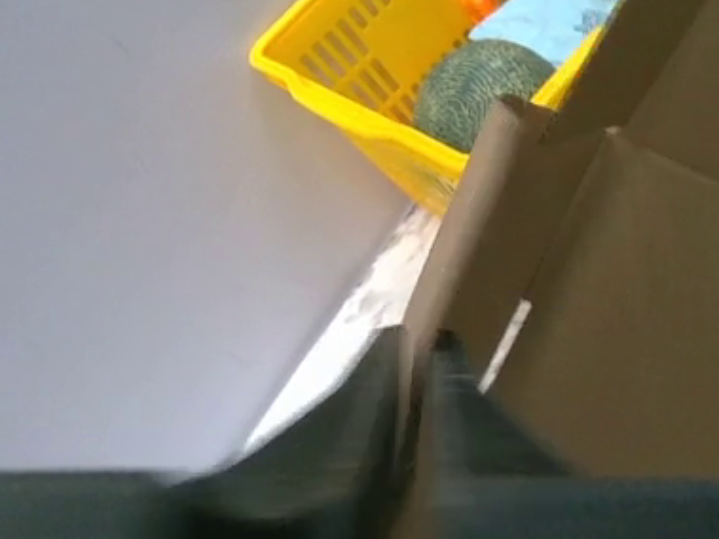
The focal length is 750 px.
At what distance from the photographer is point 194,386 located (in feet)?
2.27

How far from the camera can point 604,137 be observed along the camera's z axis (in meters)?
0.21

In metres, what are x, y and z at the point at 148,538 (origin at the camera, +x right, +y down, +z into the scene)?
(-0.012, 0.016, 0.046)

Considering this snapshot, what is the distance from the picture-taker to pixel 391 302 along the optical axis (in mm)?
732

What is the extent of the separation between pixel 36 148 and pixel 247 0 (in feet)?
0.68

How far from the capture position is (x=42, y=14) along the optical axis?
53.6cm

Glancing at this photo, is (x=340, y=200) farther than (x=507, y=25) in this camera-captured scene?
Yes

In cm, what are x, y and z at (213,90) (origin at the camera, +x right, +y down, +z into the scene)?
(-12.0, -14.9, 63.2)

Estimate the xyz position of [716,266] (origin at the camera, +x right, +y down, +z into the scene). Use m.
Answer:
(0.112, -0.001, 0.223)

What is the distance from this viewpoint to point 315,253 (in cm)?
74.2

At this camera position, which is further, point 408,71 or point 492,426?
point 408,71

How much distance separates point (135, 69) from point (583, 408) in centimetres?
48.3

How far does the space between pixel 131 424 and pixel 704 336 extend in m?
0.54

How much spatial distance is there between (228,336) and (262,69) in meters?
0.24

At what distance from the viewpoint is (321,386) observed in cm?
11.3

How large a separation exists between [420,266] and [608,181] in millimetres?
530

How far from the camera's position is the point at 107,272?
0.61 m

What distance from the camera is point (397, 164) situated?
608mm

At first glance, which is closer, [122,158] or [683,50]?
[683,50]

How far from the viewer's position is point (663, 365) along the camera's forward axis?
0.22 meters

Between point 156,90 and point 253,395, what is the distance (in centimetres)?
30.1

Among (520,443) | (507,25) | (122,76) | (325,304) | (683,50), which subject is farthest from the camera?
(325,304)

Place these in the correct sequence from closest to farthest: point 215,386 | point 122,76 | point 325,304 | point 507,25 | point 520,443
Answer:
1. point 520,443
2. point 122,76
3. point 507,25
4. point 215,386
5. point 325,304
